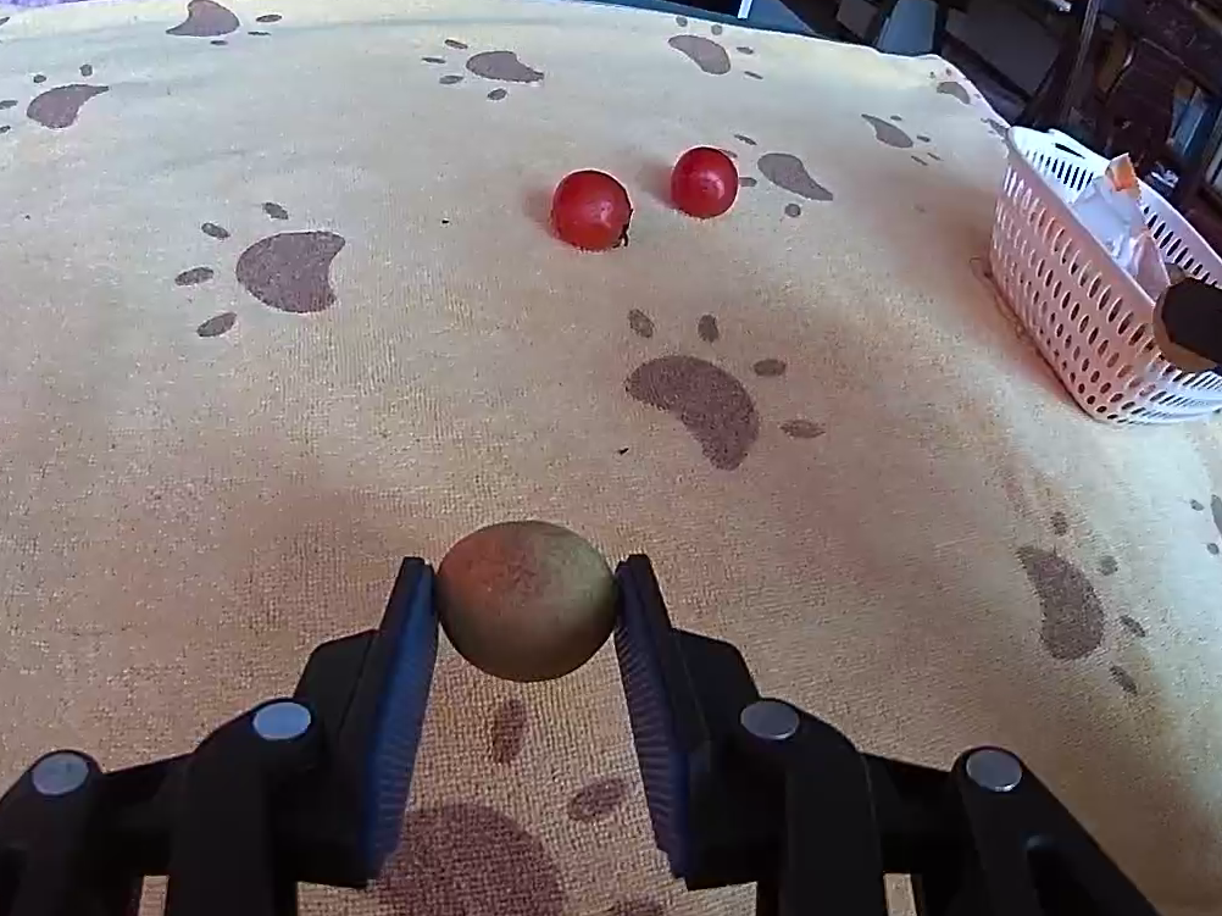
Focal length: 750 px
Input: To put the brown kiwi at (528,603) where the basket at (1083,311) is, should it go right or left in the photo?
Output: right
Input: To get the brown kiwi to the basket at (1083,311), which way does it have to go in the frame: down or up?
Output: up
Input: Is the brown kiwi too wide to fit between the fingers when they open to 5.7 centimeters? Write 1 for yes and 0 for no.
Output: 0
